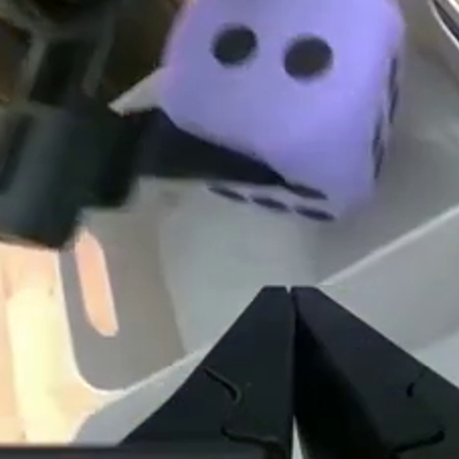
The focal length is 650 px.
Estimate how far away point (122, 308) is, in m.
0.308
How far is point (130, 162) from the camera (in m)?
0.175
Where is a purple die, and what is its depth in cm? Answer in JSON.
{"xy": [282, 71], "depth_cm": 22.2}
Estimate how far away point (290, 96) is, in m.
0.217
